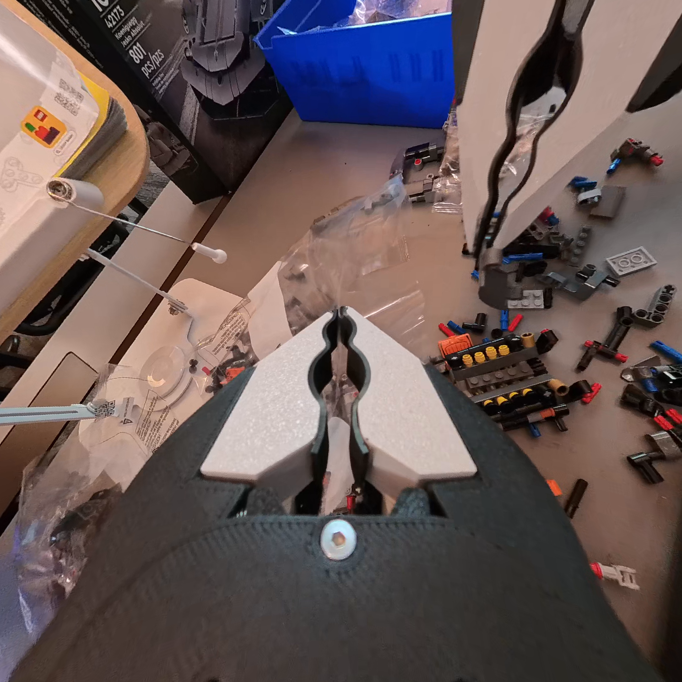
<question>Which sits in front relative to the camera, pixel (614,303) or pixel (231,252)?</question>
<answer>pixel (614,303)</answer>
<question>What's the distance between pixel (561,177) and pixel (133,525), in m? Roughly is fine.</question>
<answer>0.18 m</answer>
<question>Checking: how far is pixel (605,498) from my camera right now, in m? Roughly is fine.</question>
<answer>0.17 m</answer>
